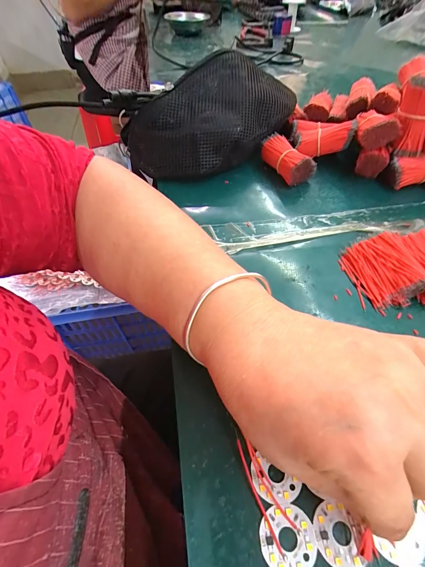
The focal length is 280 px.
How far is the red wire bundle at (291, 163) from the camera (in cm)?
35.5
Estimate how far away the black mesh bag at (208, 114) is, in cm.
36.2
